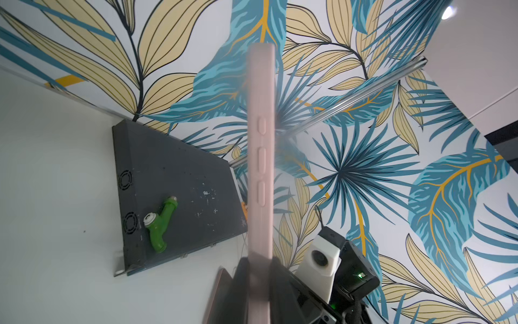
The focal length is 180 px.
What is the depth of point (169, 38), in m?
0.348
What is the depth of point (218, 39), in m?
0.389
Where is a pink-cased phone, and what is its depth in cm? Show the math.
Pixel: (259, 277)
Endpoints: (248, 183), (273, 183)
Size in the image = 273 - 248 = 25 px
Physical size: about 1.1 cm
Depth = focal length * physical size / size in the image = 180 * 1.1 / 25 = 7.9 cm
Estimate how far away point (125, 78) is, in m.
0.380
